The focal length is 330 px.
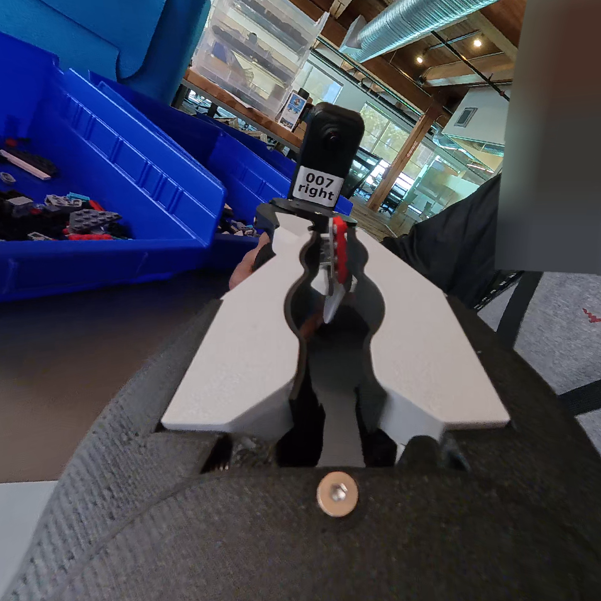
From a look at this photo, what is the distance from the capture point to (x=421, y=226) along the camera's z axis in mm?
471

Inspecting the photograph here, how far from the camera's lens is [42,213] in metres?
0.301

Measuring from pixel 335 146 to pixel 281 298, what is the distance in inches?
8.23

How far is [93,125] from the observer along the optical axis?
35.5 centimetres

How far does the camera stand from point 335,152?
0.263 m

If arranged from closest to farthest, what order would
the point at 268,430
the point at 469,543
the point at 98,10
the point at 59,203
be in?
1. the point at 469,543
2. the point at 268,430
3. the point at 59,203
4. the point at 98,10

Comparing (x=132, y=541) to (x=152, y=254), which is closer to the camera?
(x=132, y=541)

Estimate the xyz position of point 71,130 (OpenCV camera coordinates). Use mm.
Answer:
(-240, -185, 369)

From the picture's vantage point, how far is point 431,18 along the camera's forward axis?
2870 mm

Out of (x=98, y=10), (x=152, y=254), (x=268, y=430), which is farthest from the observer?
(x=98, y=10)

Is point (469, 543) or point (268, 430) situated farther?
point (268, 430)

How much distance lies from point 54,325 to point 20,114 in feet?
0.999

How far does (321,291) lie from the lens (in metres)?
0.163

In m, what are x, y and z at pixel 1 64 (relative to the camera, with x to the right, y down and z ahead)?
(-0.294, -0.238, 0.346)

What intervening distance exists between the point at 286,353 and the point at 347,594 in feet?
0.145

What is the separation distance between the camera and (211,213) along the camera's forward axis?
0.993 feet

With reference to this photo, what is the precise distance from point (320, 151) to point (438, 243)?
0.247 meters

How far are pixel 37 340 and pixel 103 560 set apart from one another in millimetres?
214

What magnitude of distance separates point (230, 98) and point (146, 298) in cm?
142.4

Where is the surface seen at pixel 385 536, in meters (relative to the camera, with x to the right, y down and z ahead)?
(0.012, 0.032, 0.049)

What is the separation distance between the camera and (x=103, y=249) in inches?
9.10

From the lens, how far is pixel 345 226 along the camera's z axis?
145 millimetres
